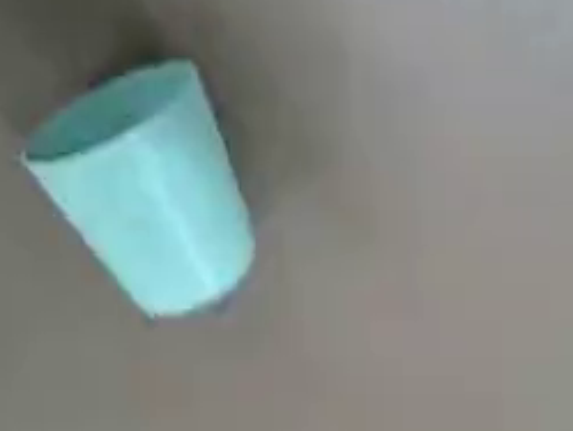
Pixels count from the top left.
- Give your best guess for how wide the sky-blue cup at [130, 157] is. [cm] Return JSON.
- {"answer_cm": 6.2}
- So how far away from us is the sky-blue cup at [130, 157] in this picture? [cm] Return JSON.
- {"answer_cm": 31.8}
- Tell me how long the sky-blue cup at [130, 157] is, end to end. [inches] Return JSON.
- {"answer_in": 4.0}
